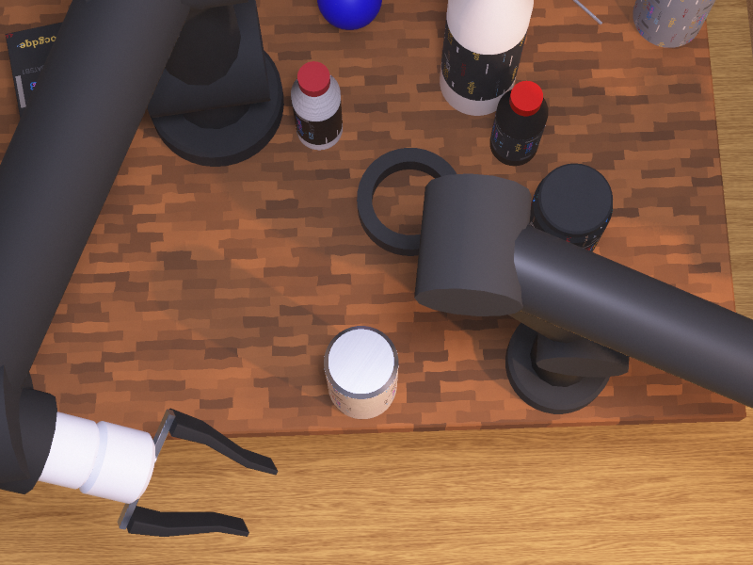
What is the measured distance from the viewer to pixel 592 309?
3.094 feet

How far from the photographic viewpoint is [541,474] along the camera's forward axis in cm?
192.2

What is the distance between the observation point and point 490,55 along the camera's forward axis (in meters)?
1.247

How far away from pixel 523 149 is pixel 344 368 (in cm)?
29.7

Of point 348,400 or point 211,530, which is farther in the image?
point 348,400

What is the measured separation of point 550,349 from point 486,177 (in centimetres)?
22.1

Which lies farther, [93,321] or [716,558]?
[716,558]

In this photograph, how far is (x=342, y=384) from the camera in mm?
1199

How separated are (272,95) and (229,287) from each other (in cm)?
19.6

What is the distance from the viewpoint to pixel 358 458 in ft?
6.327

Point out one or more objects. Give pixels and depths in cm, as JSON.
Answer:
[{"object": "bottle", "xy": [316, 106], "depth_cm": 128.4}, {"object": "jar", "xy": [573, 204], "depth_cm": 122.1}]

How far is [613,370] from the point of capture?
1130 millimetres

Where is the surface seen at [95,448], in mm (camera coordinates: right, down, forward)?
(-215, 127, 1049)

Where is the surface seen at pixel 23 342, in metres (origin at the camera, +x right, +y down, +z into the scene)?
(-0.257, 0.043, 0.994)

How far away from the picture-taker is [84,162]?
0.972 metres

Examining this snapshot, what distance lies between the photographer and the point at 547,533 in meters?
1.902

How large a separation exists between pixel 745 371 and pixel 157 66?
468mm

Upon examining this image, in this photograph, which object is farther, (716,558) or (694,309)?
(716,558)
